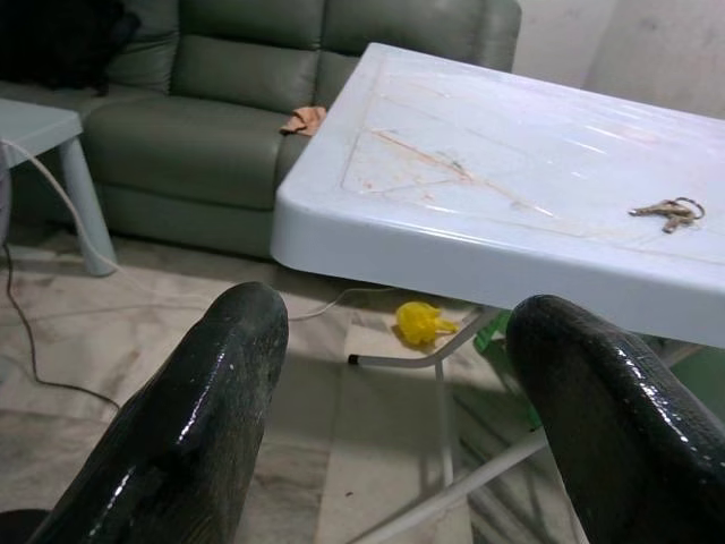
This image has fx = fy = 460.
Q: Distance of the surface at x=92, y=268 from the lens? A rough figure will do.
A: around 1.28 meters
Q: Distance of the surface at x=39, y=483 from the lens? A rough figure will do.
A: around 0.83 meters
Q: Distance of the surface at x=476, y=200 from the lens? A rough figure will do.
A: around 0.32 meters
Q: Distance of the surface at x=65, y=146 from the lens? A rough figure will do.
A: around 1.11 meters
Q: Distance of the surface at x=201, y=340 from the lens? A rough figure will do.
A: around 0.07 meters
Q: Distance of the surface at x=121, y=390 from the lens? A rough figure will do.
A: around 1.00 meters
